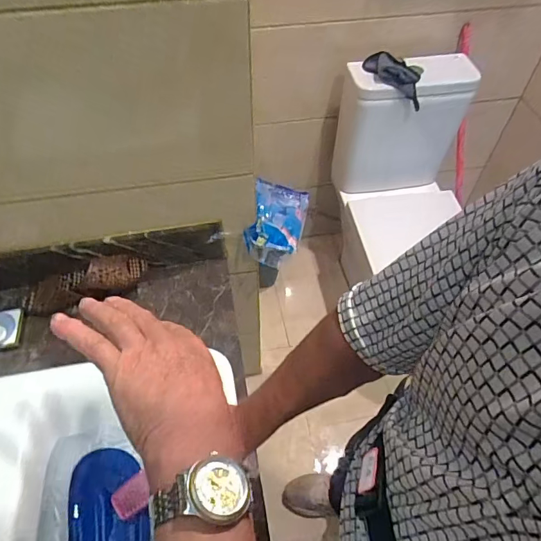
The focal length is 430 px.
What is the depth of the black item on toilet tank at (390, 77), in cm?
116.7
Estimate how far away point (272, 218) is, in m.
0.96
